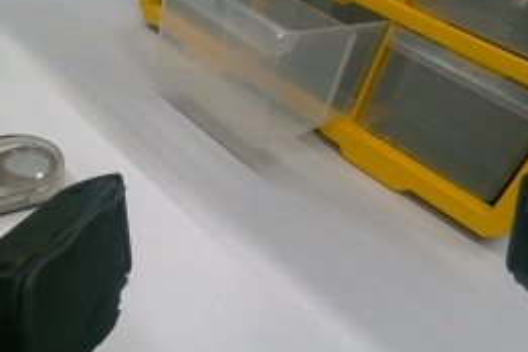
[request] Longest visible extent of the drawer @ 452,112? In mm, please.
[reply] 110 mm
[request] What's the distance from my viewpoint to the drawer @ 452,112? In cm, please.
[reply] 29.5 cm
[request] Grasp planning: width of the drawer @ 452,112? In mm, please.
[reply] 78 mm
